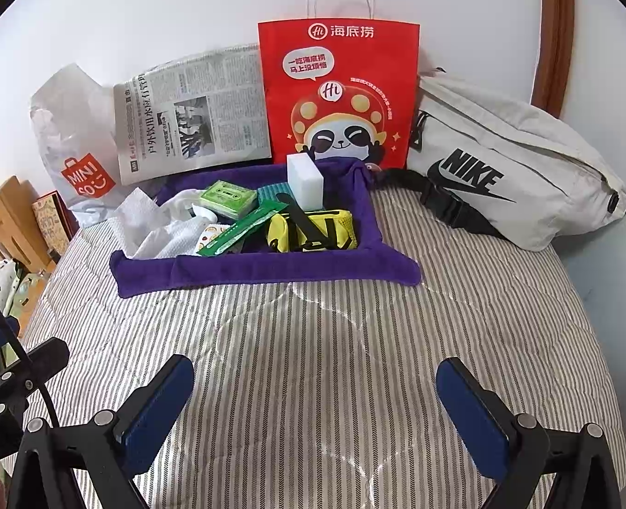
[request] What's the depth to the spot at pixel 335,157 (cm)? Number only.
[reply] 44.7
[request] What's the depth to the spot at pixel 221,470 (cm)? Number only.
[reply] 18.6
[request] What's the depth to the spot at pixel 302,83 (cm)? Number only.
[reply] 37.6
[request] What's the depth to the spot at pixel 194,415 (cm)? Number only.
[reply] 22.2
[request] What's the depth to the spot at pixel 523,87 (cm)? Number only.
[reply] 41.3
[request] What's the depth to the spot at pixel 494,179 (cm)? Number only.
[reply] 33.3
